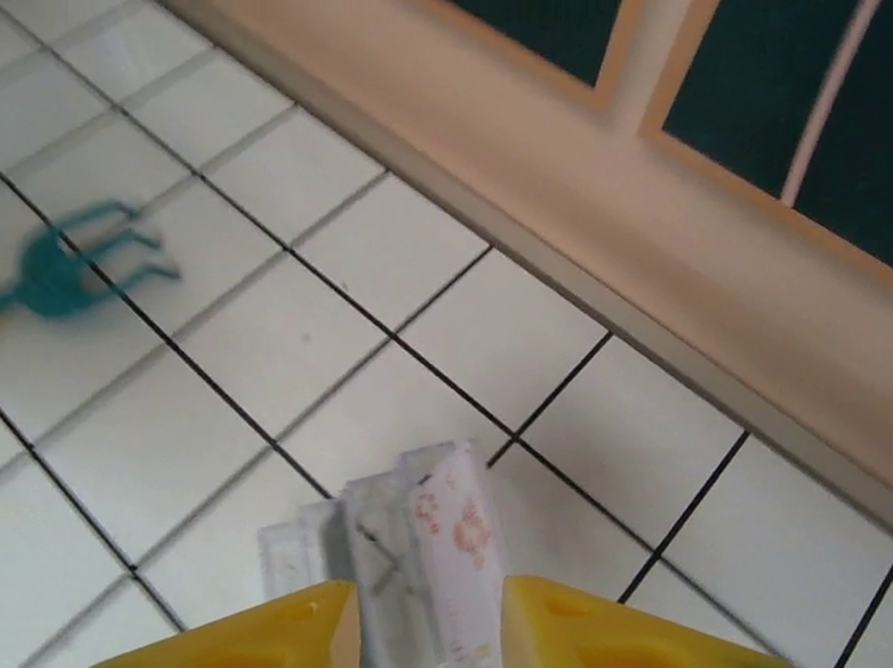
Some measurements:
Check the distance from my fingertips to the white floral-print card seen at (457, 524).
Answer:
That's about 148 millimetres.
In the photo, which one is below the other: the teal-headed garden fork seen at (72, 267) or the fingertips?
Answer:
In the photo, the fingertips are below the teal-headed garden fork seen at (72, 267).
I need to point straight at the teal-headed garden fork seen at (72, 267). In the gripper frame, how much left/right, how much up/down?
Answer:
Move the gripper 220 millimetres to the left and 36 millimetres down.
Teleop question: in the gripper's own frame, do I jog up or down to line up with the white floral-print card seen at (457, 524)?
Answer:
In the gripper frame, the vertical direction toward the white floral-print card seen at (457, 524) is down.
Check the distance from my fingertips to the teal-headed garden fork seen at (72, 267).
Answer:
That's about 383 millimetres.
